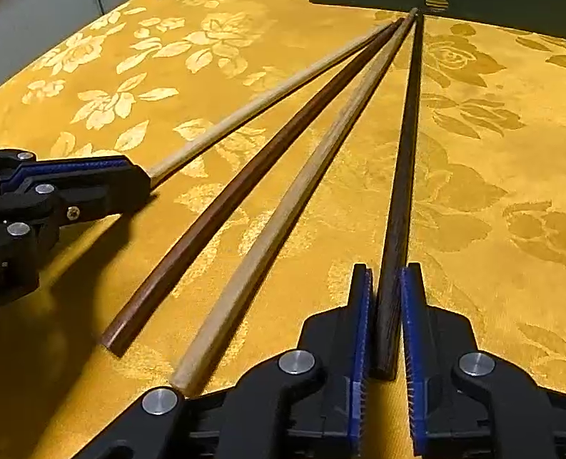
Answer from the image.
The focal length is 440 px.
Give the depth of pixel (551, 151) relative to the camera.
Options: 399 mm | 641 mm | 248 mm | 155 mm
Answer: 155 mm
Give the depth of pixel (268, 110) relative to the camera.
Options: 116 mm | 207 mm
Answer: 207 mm
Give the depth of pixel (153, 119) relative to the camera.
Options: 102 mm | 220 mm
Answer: 220 mm
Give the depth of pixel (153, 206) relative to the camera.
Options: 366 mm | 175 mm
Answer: 175 mm
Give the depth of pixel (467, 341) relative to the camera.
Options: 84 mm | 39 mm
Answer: 84 mm
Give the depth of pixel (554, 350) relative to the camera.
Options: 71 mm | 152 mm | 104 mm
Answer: 104 mm
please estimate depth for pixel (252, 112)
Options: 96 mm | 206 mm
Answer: 206 mm
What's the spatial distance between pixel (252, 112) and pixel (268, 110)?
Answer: 8 mm.
